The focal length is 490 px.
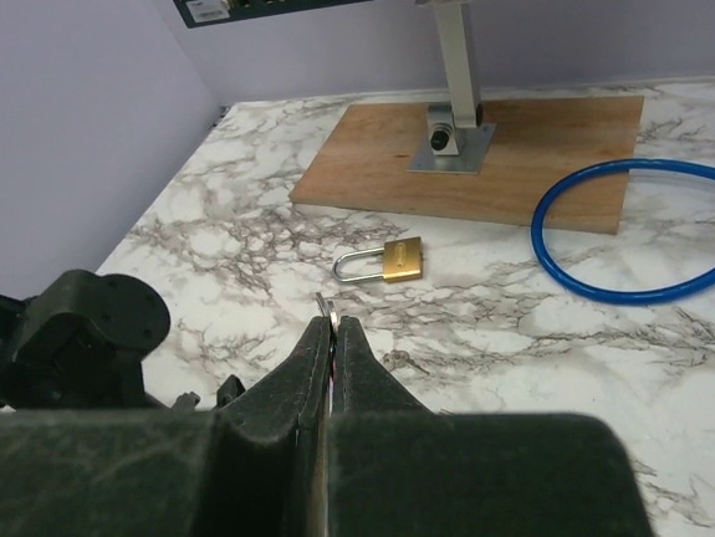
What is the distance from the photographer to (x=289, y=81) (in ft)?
3.023

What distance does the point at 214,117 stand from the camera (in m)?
1.045

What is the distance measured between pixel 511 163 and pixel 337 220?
240 millimetres

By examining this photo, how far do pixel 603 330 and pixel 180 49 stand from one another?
2.981 ft

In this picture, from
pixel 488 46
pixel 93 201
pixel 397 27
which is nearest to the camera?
pixel 488 46

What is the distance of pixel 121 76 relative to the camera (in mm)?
855

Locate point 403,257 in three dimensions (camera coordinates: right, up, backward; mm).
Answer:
(54, 12, -573)

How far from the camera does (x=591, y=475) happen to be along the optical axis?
0.031m

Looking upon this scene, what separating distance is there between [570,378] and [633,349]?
0.062m

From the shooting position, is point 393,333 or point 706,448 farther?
point 393,333

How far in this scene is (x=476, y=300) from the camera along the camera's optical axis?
52.2 cm

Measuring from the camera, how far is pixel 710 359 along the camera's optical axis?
407mm

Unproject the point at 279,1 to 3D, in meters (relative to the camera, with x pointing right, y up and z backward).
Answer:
(-0.069, 0.234, -0.424)

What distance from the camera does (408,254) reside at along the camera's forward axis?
0.575 metres

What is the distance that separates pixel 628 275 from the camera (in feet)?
1.570

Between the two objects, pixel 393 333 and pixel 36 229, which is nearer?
pixel 393 333

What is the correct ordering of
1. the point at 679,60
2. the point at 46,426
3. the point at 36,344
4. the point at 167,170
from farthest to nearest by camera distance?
1. the point at 167,170
2. the point at 679,60
3. the point at 36,344
4. the point at 46,426

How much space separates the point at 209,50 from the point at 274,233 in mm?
464

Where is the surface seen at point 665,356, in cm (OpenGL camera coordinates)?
(26.9, -7.6, -42.2)

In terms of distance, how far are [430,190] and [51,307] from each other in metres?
0.460

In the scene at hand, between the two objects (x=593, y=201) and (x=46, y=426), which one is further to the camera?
(x=593, y=201)

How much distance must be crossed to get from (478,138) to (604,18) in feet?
0.691

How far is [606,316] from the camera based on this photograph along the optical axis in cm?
46.2
